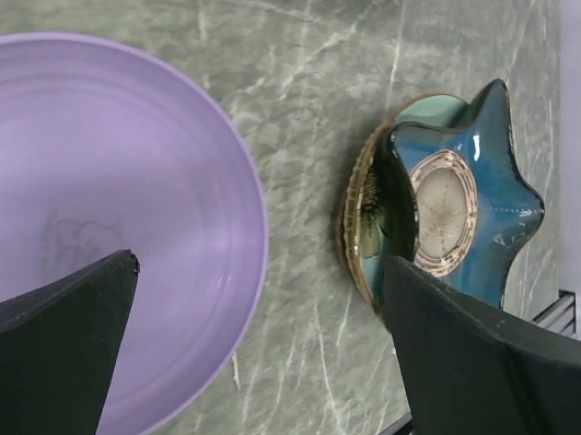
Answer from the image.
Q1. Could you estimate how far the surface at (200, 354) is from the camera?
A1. Approximately 251 millimeters.

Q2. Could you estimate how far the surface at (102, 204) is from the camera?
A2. Approximately 223 millimeters.

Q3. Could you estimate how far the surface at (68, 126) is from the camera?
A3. Approximately 211 millimeters.

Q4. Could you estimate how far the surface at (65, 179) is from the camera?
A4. Approximately 211 millimeters.

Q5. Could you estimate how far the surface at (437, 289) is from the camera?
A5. Approximately 110 millimeters.

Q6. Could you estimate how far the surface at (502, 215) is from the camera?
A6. Approximately 389 millimeters.

